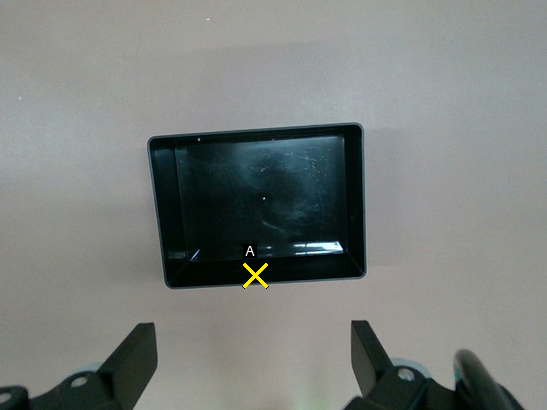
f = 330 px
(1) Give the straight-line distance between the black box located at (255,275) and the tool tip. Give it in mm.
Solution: 374
